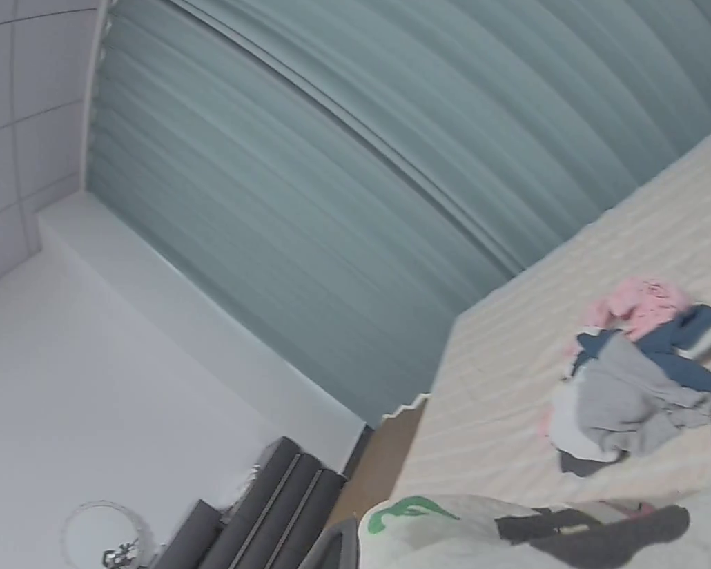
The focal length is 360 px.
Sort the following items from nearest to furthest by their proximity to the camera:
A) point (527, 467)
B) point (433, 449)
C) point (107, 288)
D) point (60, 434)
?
point (527, 467)
point (433, 449)
point (60, 434)
point (107, 288)

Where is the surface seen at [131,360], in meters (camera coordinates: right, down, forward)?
(-1.589, 0.498, 2.232)

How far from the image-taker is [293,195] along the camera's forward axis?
70.31 inches

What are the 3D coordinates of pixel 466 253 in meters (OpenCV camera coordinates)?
(0.501, -0.145, 1.590)

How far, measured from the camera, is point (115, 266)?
2208mm

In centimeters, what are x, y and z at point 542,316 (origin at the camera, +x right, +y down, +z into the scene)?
(53.0, 8.0, 93.8)

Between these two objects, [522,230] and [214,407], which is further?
[214,407]

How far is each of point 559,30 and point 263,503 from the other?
265.6 cm

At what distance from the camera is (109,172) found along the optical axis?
87.49 inches

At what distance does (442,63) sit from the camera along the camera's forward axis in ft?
4.03

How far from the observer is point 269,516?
1.82 meters

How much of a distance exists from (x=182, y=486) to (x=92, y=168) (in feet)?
7.73

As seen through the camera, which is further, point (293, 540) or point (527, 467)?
point (293, 540)

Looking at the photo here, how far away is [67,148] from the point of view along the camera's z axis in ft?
6.62

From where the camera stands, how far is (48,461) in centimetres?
158.7

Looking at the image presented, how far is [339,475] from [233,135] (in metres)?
2.16

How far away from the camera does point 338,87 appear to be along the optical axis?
1406 millimetres

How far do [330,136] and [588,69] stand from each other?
105.1 centimetres

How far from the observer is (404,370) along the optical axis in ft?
6.99

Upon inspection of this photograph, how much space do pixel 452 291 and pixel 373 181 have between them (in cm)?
64.0

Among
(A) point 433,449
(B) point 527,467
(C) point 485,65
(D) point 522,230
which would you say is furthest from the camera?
(D) point 522,230

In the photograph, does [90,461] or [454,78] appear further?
[90,461]

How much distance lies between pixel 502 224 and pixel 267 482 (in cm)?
192.9
